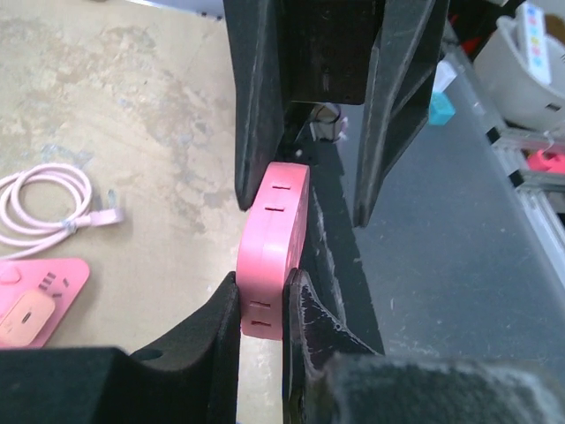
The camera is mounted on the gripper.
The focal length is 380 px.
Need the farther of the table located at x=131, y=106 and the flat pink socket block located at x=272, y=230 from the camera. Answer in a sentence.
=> It would be the table.
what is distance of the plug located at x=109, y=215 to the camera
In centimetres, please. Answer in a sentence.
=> The camera is 41.3 centimeters from the plug located at x=109, y=215.
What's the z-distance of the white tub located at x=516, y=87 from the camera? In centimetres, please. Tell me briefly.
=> Maybe 106.4 centimeters.
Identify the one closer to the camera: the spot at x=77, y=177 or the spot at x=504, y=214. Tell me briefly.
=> The spot at x=77, y=177, I think.
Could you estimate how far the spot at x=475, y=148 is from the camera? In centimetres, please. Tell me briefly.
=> Looks like 76.0 centimeters.
